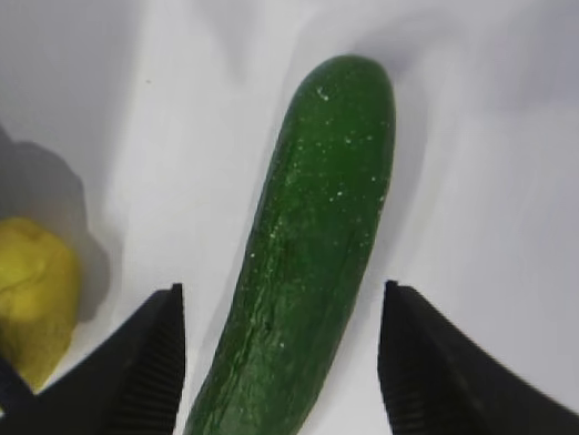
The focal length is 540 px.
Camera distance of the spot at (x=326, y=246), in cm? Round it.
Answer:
17
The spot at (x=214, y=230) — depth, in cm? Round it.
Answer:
21
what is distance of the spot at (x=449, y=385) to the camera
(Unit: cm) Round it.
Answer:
8
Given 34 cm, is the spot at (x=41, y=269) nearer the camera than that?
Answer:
Yes
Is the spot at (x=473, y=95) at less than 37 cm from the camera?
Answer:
Yes
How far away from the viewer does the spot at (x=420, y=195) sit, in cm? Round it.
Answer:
20
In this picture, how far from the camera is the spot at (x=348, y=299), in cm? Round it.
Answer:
18
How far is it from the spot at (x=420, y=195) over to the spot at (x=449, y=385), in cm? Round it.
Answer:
13
